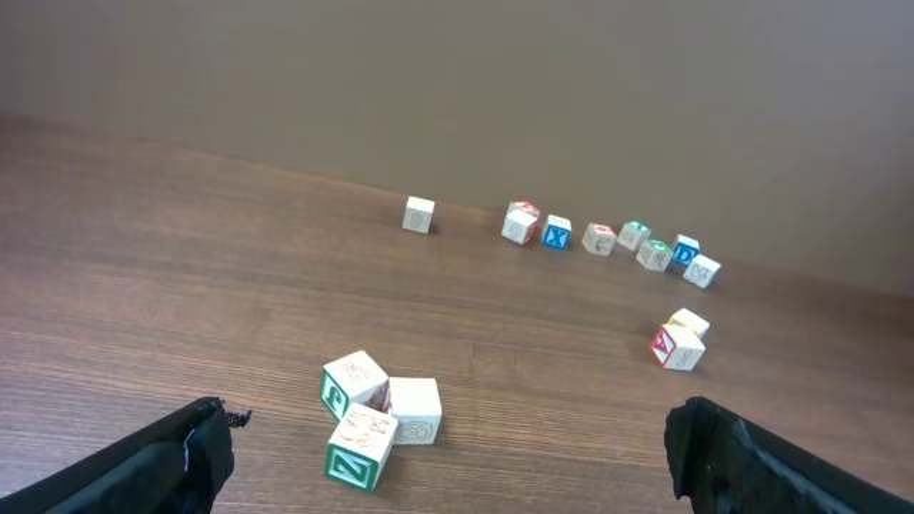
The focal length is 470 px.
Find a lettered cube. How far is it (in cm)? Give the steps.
Pixel: (677, 349)
Edge pixels: (656, 334), (696, 363)
Size in pixels = √((696 - 656)² + (363 - 334)²) = 49 px
Physical size ≈ 4.2 cm
Distance from the camera = focal length · physical size / size in pixels = 470 · 4.2 / 49 = 40.3 cm
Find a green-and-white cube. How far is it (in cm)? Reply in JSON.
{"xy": [636, 233], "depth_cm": 62.3}
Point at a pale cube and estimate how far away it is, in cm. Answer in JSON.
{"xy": [420, 207], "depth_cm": 51.8}
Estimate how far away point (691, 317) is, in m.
0.453
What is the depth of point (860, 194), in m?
0.649
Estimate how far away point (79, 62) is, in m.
0.521
